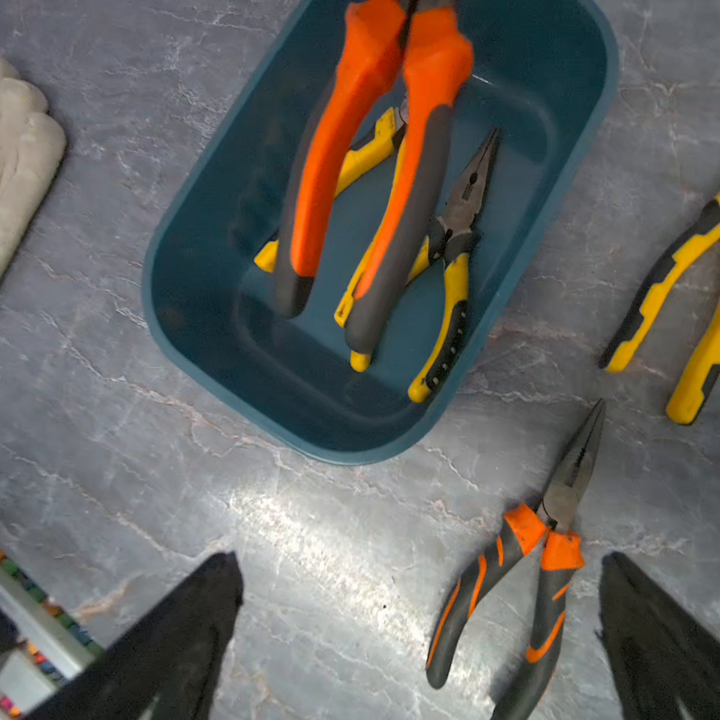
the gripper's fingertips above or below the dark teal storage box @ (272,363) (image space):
below
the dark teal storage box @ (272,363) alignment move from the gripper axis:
left: 8.8 cm, down: 2.9 cm
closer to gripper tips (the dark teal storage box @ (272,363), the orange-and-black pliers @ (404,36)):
the orange-and-black pliers
